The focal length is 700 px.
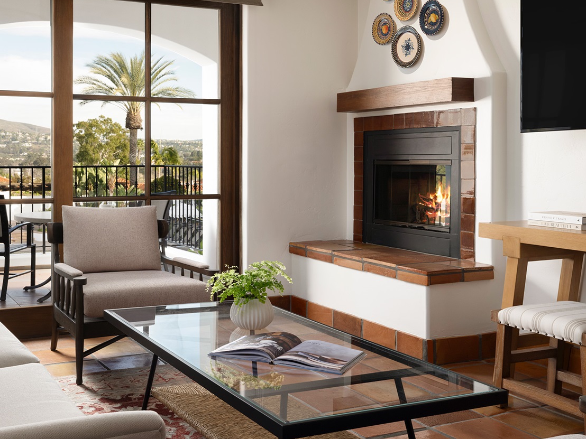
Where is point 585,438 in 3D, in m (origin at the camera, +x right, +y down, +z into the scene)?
(0.67, 0.51, 1.71)

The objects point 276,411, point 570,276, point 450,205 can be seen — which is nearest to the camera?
point 276,411

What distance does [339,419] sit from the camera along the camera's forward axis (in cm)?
176

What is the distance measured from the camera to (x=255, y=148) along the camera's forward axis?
465 cm

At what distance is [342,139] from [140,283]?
2.11 m

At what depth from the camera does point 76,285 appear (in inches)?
128

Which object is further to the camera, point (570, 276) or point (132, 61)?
point (132, 61)

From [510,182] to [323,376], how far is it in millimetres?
2324

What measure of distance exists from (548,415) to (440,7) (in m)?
2.36

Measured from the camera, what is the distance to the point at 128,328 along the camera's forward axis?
2.64 m

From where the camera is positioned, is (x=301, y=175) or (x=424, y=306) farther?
(x=301, y=175)

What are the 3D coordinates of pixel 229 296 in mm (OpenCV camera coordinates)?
(-250, 298, 2723)

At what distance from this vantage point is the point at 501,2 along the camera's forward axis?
13.2ft

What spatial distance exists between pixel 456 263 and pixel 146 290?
172 cm

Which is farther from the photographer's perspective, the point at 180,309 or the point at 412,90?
the point at 412,90

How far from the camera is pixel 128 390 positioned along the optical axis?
10.3 feet

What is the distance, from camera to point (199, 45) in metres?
4.58

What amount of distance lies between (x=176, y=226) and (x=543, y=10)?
8.16ft

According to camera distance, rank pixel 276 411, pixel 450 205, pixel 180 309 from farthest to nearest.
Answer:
pixel 450 205
pixel 180 309
pixel 276 411

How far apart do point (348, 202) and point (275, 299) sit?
87 cm

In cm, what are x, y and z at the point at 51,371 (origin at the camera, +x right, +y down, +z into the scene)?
(-120, 76, 339)

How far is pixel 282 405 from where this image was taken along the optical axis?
72.3 inches

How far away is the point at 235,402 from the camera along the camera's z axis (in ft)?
6.15
